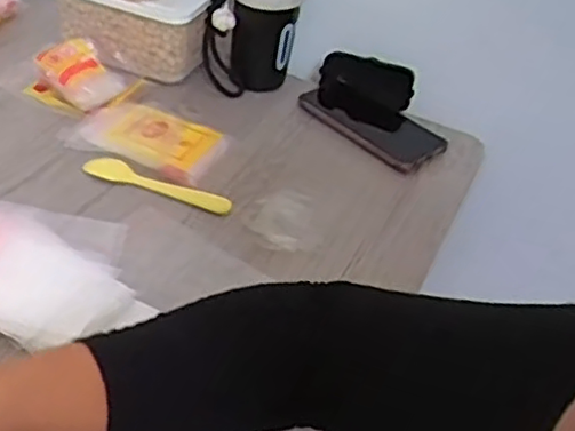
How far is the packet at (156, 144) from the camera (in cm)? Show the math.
Edges: (87, 116), (213, 163)
Real size ≈ 14.4 cm
Size in the image = √((213 − 87)² + (163 − 116)²) = 134 px
Focal length ≈ 740 px
Depth = focal length × real size ÷ size in the image = 740 × 14.4 ÷ 134 = 79.5 cm
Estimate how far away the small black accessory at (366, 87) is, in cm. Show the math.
Edges: (319, 72), (410, 103)
Real size ≈ 11.5 cm
Size in the image = √((410 − 319)² + (103 − 72)²) = 96 px
Depth = focal length × real size ÷ size in the image = 740 × 11.5 ÷ 96 = 88.6 cm
